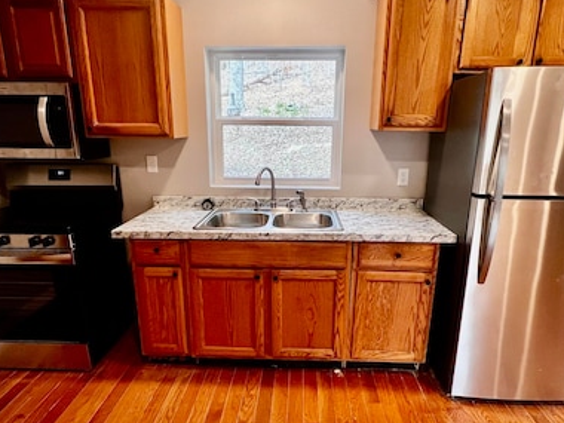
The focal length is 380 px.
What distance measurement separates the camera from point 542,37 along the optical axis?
6.88ft

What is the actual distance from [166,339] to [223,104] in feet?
5.22

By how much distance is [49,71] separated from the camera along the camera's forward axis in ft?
7.47

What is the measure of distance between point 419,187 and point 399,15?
1073mm

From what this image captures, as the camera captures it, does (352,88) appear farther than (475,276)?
Yes

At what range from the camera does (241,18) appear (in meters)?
2.53

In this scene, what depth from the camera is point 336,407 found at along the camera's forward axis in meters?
2.00

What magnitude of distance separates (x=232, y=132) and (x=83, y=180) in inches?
42.8

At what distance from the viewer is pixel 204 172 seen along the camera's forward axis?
2715 mm

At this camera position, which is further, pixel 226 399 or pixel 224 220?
pixel 224 220

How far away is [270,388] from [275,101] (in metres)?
1.85

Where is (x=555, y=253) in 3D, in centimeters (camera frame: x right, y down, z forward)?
(135, 21, 185)

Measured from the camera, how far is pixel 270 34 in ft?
8.32

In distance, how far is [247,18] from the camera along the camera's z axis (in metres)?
2.53

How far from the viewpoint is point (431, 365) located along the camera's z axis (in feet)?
7.68

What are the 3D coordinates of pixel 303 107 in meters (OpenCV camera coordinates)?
(0.15, -0.70, 2.66)

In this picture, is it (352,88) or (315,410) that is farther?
(352,88)

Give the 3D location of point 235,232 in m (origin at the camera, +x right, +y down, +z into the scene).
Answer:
(-0.25, 0.12, 2.11)

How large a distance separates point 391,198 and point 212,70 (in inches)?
58.8

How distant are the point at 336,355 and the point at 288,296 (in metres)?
0.48

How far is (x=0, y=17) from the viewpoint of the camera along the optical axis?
222cm
